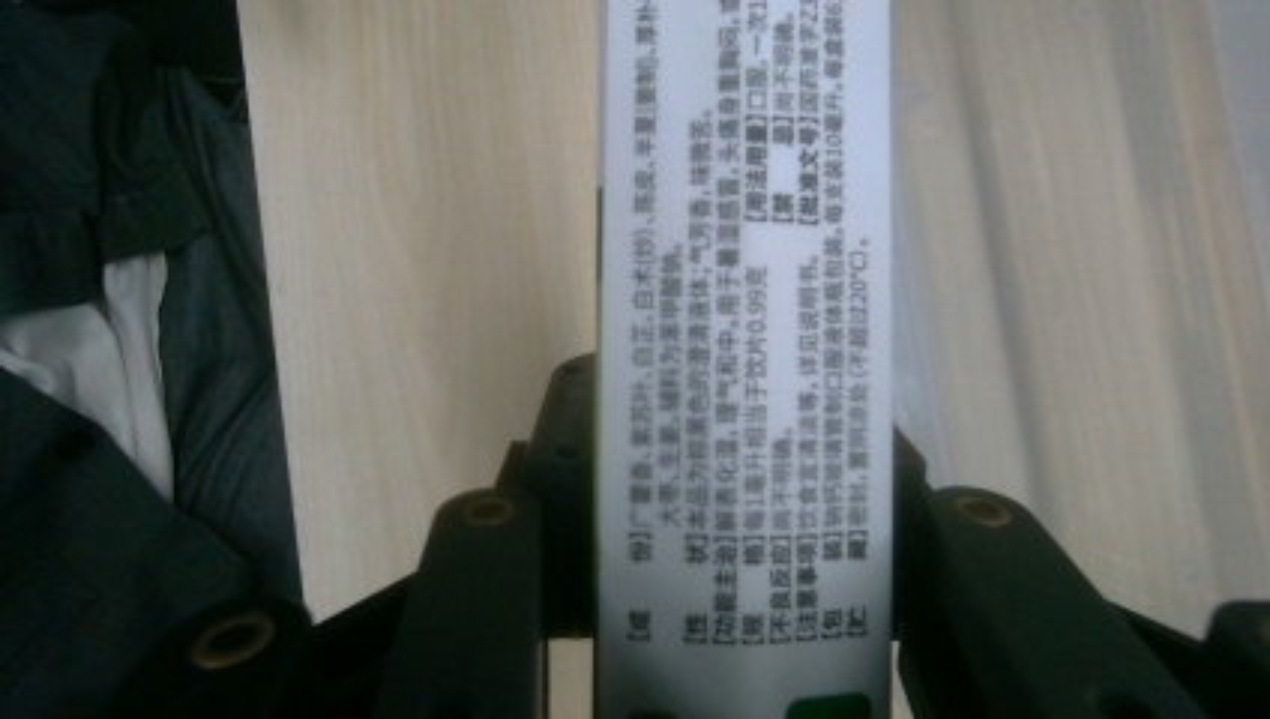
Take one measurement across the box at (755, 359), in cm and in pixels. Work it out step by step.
True size ≈ 3.2 cm
Endpoints: (600, 359), (891, 359)
Size in the image = 891 - 600 = 291 px
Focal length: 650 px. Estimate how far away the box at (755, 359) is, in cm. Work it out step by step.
Depth = focal length * true size / size in the image = 650 * 3.2 / 291 = 7.1 cm
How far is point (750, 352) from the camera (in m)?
0.07
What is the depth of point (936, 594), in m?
0.07
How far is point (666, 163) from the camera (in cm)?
6.7
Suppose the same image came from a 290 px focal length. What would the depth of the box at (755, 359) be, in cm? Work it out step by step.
Depth = focal length * true size / size in the image = 290 * 3.2 / 291 = 3.2 cm
